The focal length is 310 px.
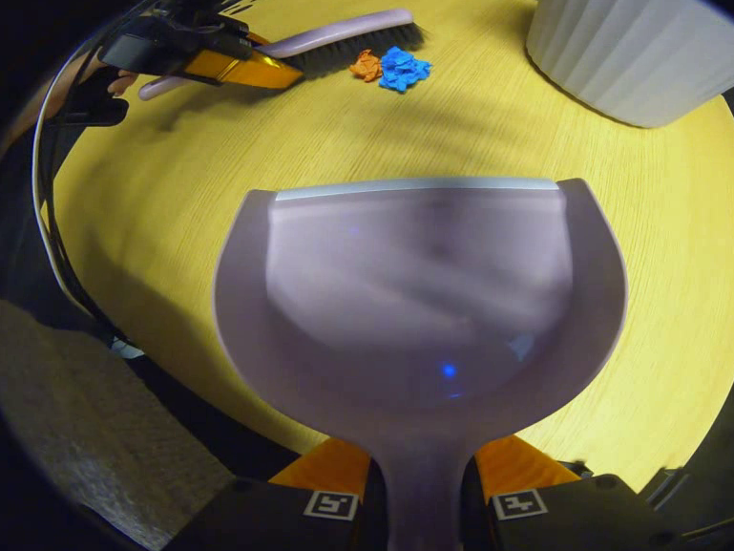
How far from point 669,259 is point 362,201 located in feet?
0.836

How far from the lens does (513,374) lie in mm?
139

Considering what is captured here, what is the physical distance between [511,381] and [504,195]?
120 millimetres

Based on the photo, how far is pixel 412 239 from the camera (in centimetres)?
17.3

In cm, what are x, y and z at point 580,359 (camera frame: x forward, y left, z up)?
(10.9, -9.6, -4.4)

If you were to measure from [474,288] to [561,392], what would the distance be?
0.264ft

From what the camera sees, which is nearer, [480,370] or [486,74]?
[480,370]

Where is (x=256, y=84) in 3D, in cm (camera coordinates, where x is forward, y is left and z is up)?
(22.2, 11.6, 20.2)

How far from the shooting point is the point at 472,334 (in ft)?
0.510

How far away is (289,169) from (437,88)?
152 millimetres

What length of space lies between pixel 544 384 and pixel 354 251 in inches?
5.19

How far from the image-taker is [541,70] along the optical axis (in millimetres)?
195

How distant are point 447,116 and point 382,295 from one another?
17.7cm

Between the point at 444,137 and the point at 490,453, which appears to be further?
the point at 444,137

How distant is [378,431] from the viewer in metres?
0.115

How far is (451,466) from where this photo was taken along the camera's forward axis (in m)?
0.087

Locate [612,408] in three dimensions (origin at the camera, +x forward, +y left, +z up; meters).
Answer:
(0.158, -0.185, -0.119)

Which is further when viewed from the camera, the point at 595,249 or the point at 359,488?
the point at 595,249

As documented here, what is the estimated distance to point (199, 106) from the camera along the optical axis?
0.275 meters

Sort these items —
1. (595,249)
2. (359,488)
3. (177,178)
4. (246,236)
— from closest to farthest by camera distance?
(359,488) → (595,249) → (246,236) → (177,178)

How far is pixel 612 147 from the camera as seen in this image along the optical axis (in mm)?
182

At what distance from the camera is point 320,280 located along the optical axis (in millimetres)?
181

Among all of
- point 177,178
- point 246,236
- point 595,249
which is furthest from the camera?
point 177,178
